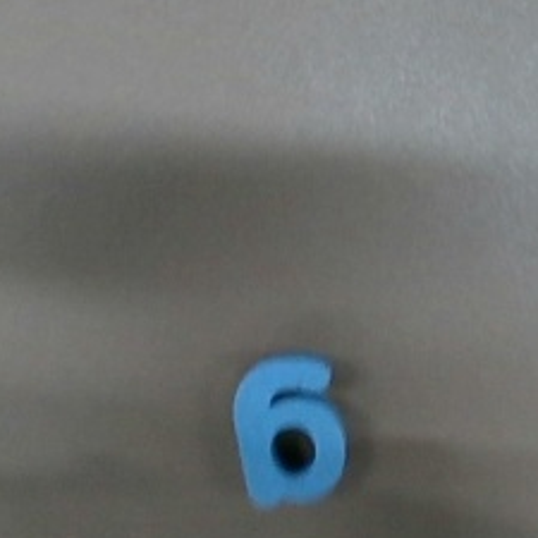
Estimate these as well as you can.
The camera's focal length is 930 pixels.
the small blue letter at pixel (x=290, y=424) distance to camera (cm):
21
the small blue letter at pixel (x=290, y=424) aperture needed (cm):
2
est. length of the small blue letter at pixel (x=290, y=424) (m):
0.03
